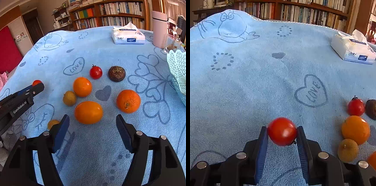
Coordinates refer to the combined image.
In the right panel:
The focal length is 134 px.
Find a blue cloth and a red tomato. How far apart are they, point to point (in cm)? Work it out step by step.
Blue cloth: at (240, 87), depth ≈ 20.7 cm
Red tomato: at (281, 131), depth ≈ 11.1 cm
Gap in the image plane ≈ 8.0 cm
Depth gap = 20.7 − 11.1 = 9.6 cm
Distance = √(gap in the image plane² + depth gap²) = √(8.0² + 9.6²) = 12.5 cm
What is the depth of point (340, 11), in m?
0.979
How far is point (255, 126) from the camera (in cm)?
16.2
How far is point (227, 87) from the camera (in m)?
0.204
